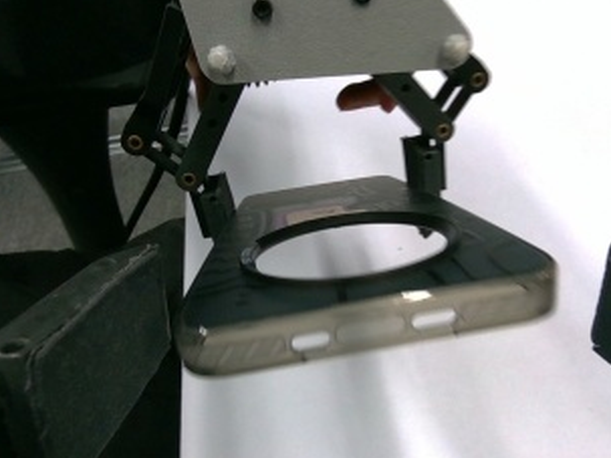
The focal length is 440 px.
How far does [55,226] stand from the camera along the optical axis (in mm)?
1188

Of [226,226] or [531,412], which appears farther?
[531,412]

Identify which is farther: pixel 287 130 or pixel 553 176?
pixel 287 130

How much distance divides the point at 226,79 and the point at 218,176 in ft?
0.154

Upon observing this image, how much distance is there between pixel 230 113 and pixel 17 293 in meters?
0.214

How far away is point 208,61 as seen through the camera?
144 millimetres

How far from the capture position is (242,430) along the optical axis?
0.213 m

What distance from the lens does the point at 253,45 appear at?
144mm

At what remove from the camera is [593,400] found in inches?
7.97

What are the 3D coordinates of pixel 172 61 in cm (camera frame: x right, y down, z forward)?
(-4.6, -5.9, 15.8)

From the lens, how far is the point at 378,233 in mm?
283

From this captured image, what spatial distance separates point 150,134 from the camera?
0.553 feet

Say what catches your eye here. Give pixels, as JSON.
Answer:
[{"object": "case", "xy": [357, 281]}]

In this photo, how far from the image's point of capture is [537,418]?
20.0 centimetres

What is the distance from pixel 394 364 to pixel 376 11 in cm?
16.7

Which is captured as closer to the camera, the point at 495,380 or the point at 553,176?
the point at 495,380

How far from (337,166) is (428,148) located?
14.9cm

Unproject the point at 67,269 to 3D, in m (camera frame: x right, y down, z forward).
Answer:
(-0.191, 0.033, 0.368)
